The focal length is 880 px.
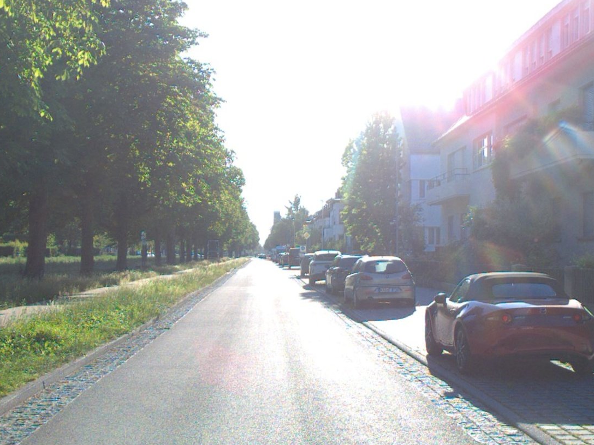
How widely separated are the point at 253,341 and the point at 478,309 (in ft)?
17.0

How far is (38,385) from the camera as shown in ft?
32.3

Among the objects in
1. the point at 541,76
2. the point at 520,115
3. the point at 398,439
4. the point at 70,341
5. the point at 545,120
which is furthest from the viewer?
the point at 520,115

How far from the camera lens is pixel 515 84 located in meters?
32.2

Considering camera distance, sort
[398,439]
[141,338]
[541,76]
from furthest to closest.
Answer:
[541,76] > [141,338] > [398,439]

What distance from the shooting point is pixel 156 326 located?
63.4 ft

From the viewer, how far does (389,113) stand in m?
57.9

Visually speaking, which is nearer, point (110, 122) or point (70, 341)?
point (70, 341)

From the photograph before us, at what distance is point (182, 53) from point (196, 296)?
8.46 m

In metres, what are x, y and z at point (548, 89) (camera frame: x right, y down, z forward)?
(8.62, -4.36, 30.51)

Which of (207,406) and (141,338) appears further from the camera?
(141,338)

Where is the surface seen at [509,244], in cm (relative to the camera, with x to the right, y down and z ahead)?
(644, 63, 2687)

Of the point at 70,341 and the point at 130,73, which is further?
the point at 130,73

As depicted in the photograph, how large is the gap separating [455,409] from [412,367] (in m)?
3.37

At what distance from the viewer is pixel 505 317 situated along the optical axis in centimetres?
1089

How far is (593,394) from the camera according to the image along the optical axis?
9.58 meters

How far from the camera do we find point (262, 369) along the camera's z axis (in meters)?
11.5

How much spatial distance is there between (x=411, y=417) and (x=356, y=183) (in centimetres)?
4798

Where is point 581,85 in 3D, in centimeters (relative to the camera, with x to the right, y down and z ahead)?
(885, -405, 2774)

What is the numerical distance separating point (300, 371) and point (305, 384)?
126 centimetres

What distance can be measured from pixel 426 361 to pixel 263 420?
17.0ft

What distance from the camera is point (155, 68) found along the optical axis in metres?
30.3

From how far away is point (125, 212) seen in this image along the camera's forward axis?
52187 millimetres
